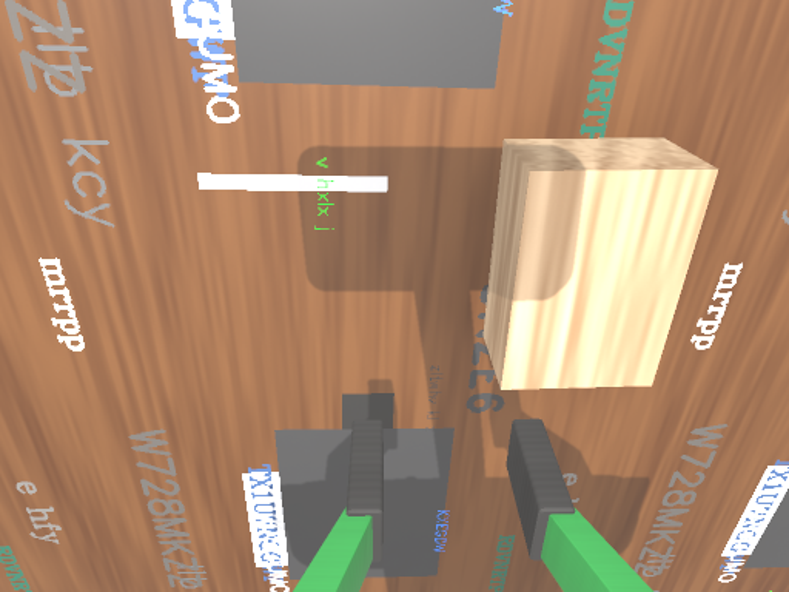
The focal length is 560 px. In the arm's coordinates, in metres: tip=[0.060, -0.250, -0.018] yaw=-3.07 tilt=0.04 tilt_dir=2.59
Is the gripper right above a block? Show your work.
Block: pixel (589, 258)
Going straight down, the gripper lands at: (429, 347)
Error right in the picture ≈ 0.035 m
Error up in the picture ≈ 0.047 m
Picture right, in the arm's axes = (cos(yaw), sin(yaw)) = (cos(-3.07), sin(-3.07)) = (-0.997, -0.072)
Picture up, in the arm's axes = (-sin(yaw), cos(yaw)) = (0.072, -0.997)
Move = error right · picture right + error up · picture up = 0.035 · (-0.997, -0.072) + 0.047 · (0.072, -0.997) = (-0.032, -0.049) m
Goal = tip + move = (0.060, -0.250) + (-0.032, -0.049) = (0.028, -0.299) m
Length of the move = √((-0.032)² + (-0.049)²) = 0.059 m
Lined up (within 0.02 m)? 0.059 ≥ 0.02, so no
